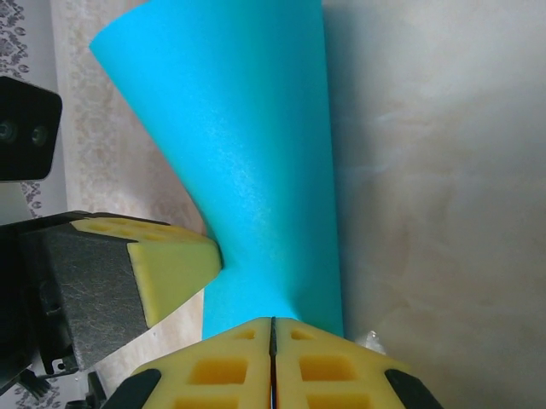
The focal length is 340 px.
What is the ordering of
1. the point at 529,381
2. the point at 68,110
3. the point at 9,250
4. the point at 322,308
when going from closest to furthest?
the point at 529,381 < the point at 322,308 < the point at 9,250 < the point at 68,110

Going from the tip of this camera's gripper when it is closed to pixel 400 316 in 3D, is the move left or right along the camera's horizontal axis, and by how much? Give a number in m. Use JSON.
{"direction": "right", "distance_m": 0.032}

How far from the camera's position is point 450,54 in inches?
2.77

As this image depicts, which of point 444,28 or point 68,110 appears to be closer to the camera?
point 444,28

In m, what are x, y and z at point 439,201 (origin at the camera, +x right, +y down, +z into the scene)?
(0.037, -0.002, 0.075)

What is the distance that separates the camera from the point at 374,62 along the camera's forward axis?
0.085 m

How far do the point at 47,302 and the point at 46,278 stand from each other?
0.036 ft

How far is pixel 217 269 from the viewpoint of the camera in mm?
151

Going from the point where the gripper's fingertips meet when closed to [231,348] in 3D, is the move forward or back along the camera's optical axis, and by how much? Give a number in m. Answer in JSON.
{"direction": "back", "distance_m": 0.022}

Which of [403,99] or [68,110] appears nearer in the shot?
[403,99]

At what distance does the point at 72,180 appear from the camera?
0.511 meters

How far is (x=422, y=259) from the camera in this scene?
0.079 m

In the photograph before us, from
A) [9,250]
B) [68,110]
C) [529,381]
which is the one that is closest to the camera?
[529,381]

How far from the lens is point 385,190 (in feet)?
0.281

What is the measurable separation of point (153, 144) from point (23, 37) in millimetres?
541

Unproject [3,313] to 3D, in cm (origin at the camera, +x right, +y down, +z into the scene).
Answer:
(-10.2, 4.0, 12.6)

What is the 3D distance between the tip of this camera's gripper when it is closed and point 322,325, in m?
0.014

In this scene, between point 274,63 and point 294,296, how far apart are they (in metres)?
0.062

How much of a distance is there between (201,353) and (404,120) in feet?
0.229

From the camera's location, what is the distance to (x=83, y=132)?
1.330 feet

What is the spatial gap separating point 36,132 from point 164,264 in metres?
0.087

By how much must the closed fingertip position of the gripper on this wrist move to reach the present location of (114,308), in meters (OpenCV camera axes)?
(-0.063, 0.004, 0.037)

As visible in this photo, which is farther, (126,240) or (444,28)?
(126,240)

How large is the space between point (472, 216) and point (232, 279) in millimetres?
92

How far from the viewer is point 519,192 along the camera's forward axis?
63 millimetres

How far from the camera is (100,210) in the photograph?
1.201 feet

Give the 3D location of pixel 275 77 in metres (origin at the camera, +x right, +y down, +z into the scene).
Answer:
(0.001, -0.031, 0.079)
